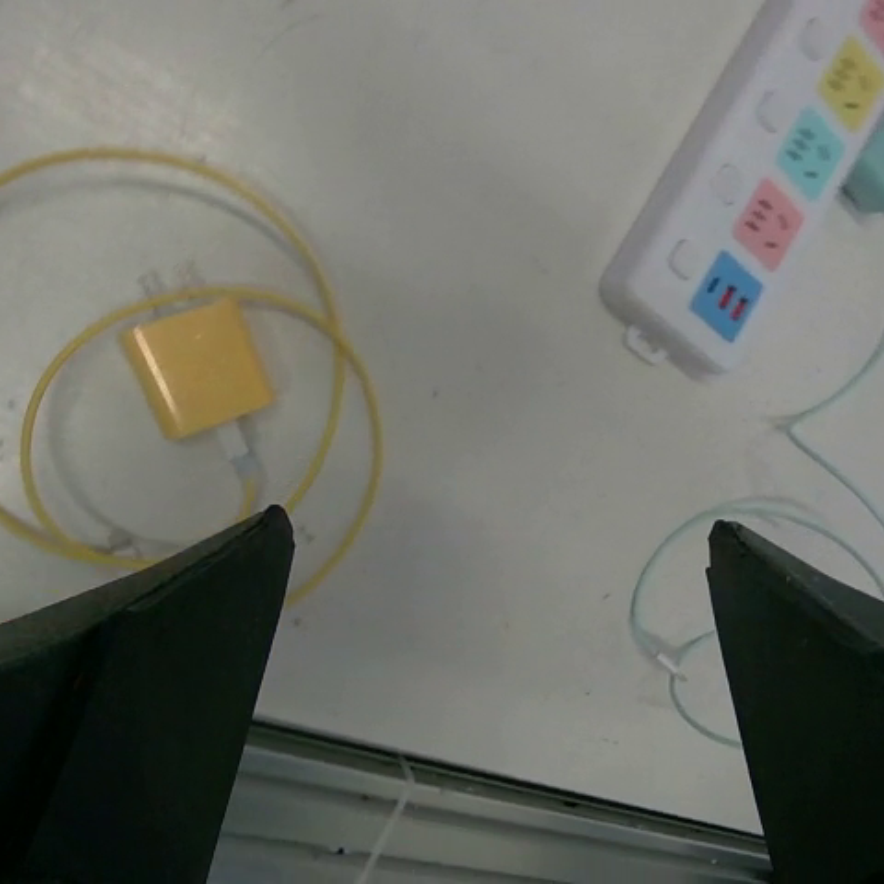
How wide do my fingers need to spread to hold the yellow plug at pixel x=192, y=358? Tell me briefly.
Close to 4.1 centimeters.
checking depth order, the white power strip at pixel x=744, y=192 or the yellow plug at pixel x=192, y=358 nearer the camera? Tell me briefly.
It looks like the yellow plug is nearer.
